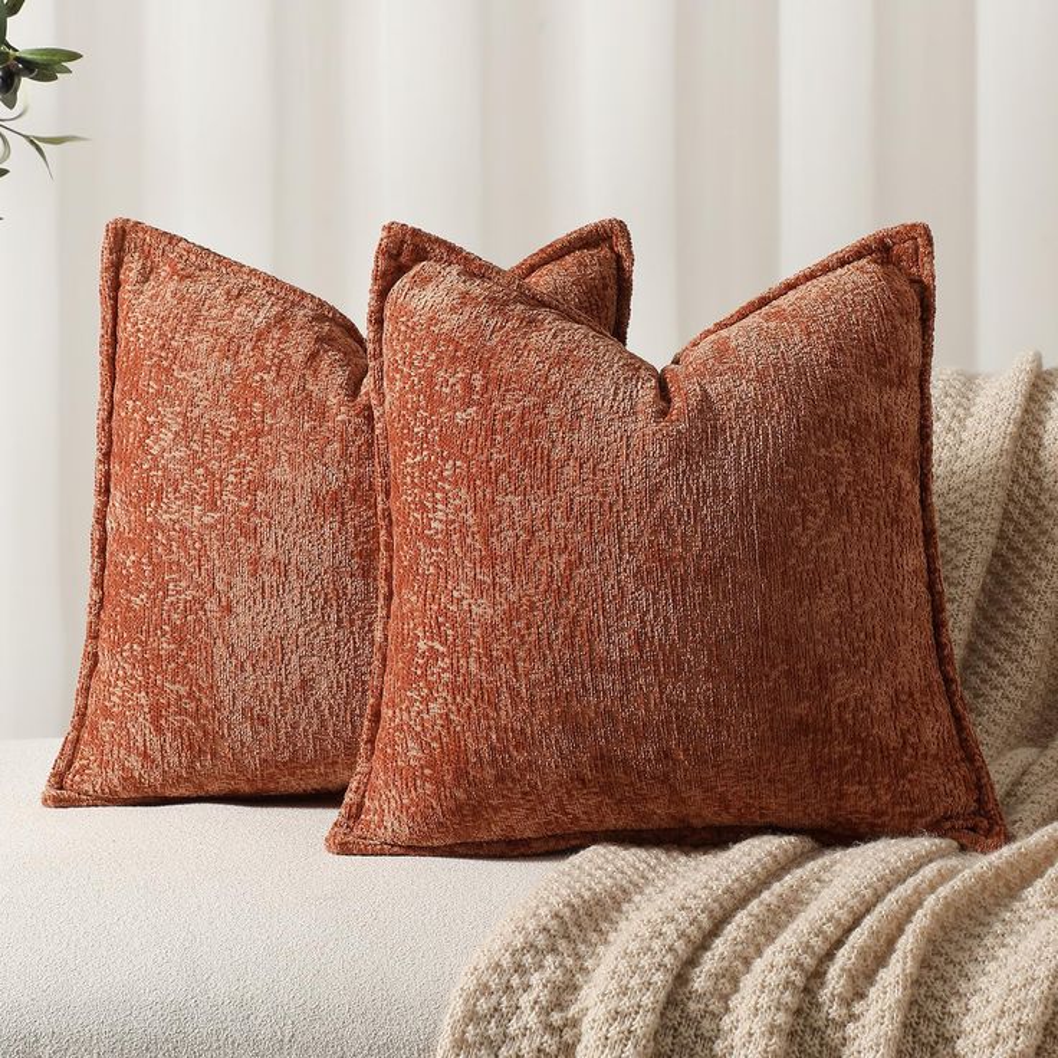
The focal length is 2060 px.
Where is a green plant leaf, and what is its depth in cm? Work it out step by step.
Position in the image: (46, 56)
Edge pixels: (16, 55), (81, 56)
Size in the image = √((81 - 16)² + (56 - 55)²) = 65 px
Actual size ≈ 4.8 cm
Depth = focal length · actual size / size in the image = 2060 · 4.8 / 65 = 152.1 cm
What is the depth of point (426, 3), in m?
1.919
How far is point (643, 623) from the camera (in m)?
1.188
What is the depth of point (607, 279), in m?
1.402
